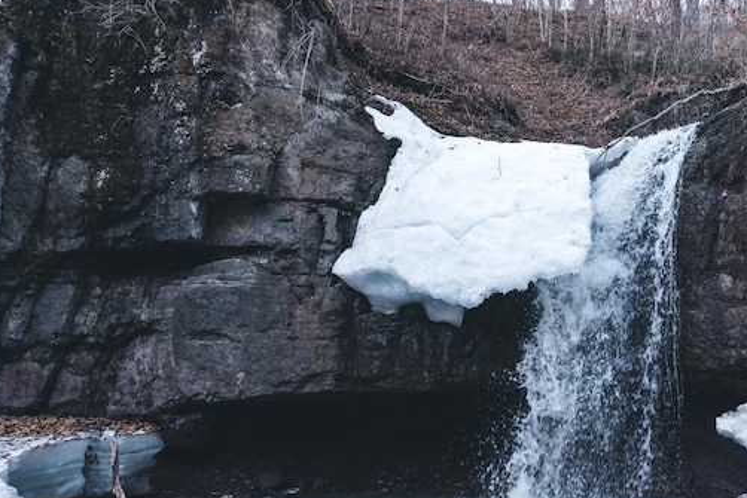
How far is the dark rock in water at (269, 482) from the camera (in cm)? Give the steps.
Endpoints: (257, 484), (284, 478)
Physical span ≈ 36.6 cm
Span in pixels = √((284 − 257)² + (484 − 478)²) = 28 px
Focal length ≈ 570 px
Depth = focal length × physical span / span in pixels = 570 × 36.6 / 28 = 745.1 cm
